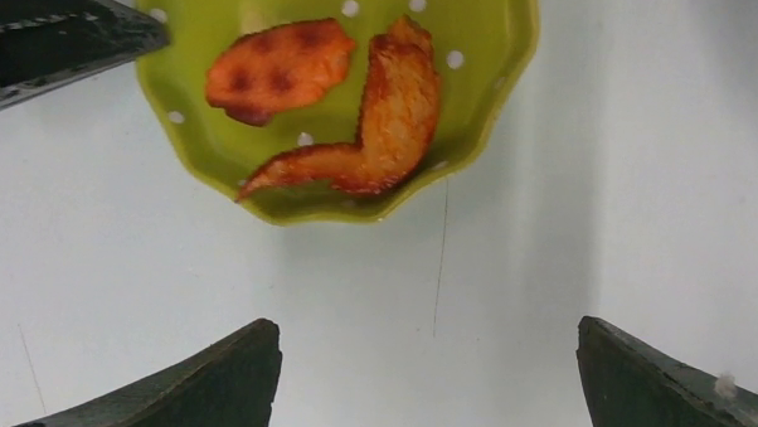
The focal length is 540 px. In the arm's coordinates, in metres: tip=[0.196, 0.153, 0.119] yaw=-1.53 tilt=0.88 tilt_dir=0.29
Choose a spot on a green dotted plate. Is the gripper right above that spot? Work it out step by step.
Green dotted plate: at (215, 1)
Going straight down, the gripper lands at: (495, 295)
Gap right in the picture ≈ -0.132 m
Gap up in the picture ≈ 0.141 m
Picture right, in the arm's axes = (cos(yaw), sin(yaw)) = (cos(-1.53), sin(-1.53)) = (0.041, -0.999)
Picture up, in the arm's axes = (-sin(yaw), cos(yaw)) = (0.999, 0.041)
Move = gap right · picture right + gap up · picture up = -0.132 · (0.041, -0.999) + 0.141 · (0.999, 0.041) = (0.135, 0.138) m
Goal = tip + move = (0.196, 0.153) + (0.135, 0.138) = (0.331, 0.291) m
Distance to move = √(0.135² + 0.138²) = 0.193 m
Lined up (within 0.02 m)? 0.193 ≥ 0.02, so no
